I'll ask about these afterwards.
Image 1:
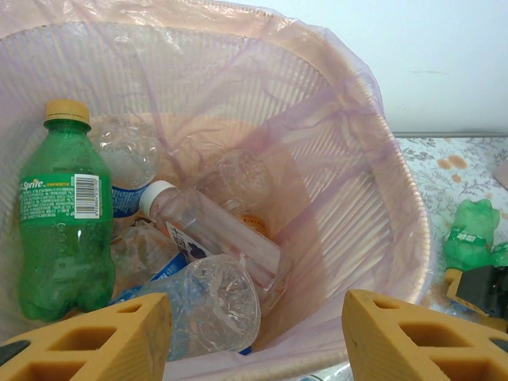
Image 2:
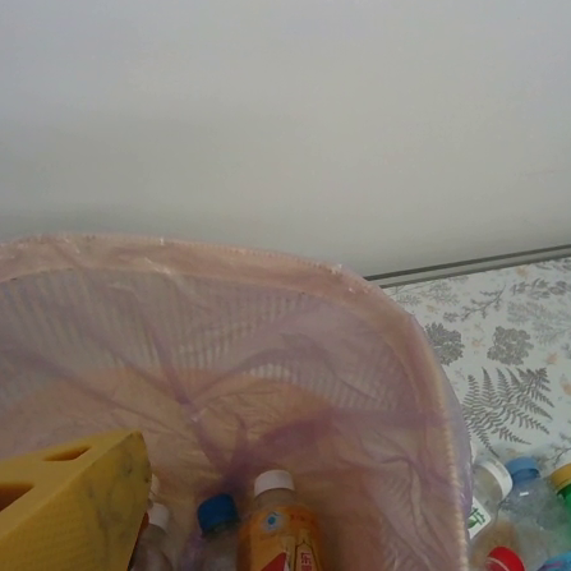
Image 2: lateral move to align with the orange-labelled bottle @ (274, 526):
Left 6.0 cm.
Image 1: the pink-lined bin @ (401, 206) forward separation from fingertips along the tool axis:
7.4 cm.
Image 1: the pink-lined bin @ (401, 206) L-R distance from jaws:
Right 7.5 cm.
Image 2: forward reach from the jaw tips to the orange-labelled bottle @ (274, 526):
15.9 cm.
